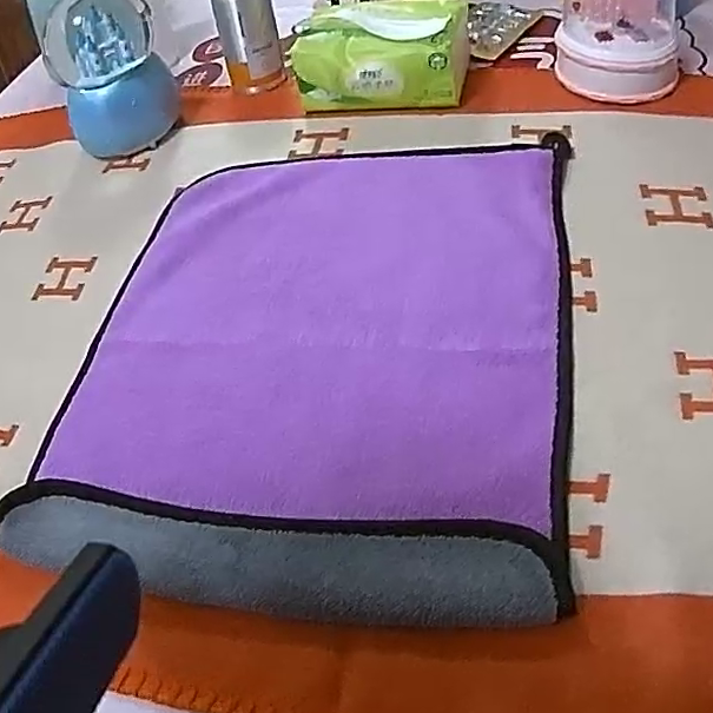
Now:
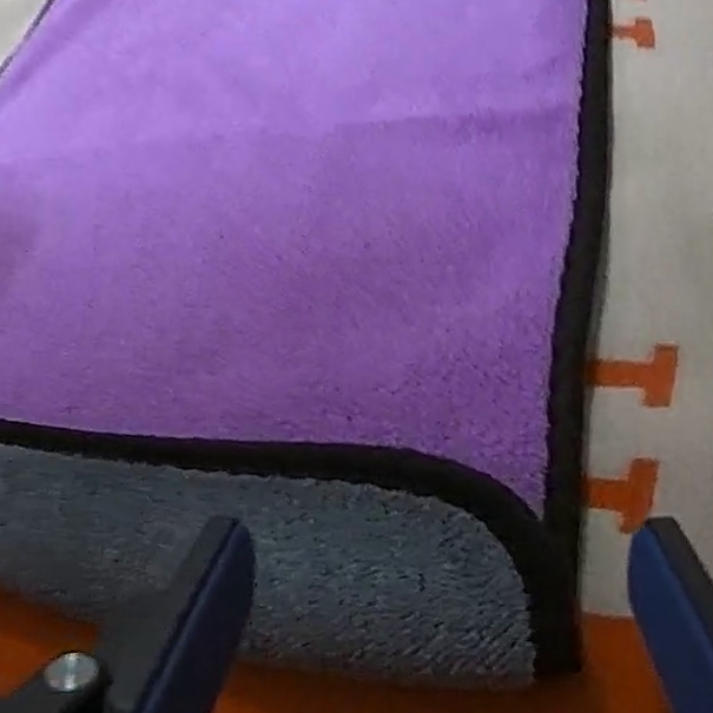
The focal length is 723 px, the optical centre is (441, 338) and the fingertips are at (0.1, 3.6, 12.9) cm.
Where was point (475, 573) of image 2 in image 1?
[528, 573]
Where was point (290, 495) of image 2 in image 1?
[431, 544]
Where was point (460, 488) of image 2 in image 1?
[519, 536]
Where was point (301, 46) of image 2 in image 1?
[393, 290]
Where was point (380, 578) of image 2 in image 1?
[482, 578]
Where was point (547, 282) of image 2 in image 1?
[546, 443]
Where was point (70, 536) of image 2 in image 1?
[298, 574]
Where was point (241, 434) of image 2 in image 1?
[396, 516]
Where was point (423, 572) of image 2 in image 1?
[504, 574]
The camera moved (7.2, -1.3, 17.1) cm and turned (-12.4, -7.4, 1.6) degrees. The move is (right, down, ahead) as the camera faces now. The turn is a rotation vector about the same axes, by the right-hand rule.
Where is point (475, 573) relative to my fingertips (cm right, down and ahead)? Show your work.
Match in image 1: (528, 573)
Lens distortion: small
Without the rotation = (528, 573) rotated by (12.4, 7.4, -1.6) degrees = (623, 409)
Parallax in y = 409 - 573 = -164 px
Pixels from centre = 409 - 338 = 71 px
Depth = (focal length * move down - pixels from centre * move ahead) / parallax = (723 * (-1.3) - 71 * 17.1) / (-164) = (-939.9 - 1214.1) / (-164) = -2154 / (-164) = 13.1 cm
Right of the camera = (x - centre x) * depth / focal length = (475 - 441) * 13.1 / 723 = 0.6 cm
Down from the camera = (y - centre y) * depth / focal length = (573 - 338) * 13.1 / 723 = 4.3 cm
From the fingertips = (right, down, depth) - fingertips = (0.6, 4.3, 13.1) - (0.1, 3.6, 12.9) = (0.5, 0.7, 0.2) cm
Would the fingertips close on that exact spot? yes
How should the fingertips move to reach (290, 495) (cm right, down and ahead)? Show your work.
Match in image 1: (431, 544)
Lens distortion: small
Without the rotation = (431, 544) rotated by (12.4, 7.4, -1.6) degrees = (527, 382)
Parallax in x = 527 - 290 = 237 px
Pixels from centre = 527 - 441 = 86 px
Depth = (focal length * move right - pixels from centre * move ahead) / parallax = (723 * 7.2 - 86 * 17.1) / 237 = (5205.6 - 1470.6) / 237 = 3735 / 237 = 15.8 cm
Right of the camera ≈ -3.4 cm
Down from the camera ≈ 3.6 cm
From the fingertips = (right, down, depth) - fingertips = (-3.4, 3.6, 15.8) - (0.1, 3.6, 12.9) = (-3.5, 0.0, 2.9) cm
Would the fingertips close on that exact spot? no
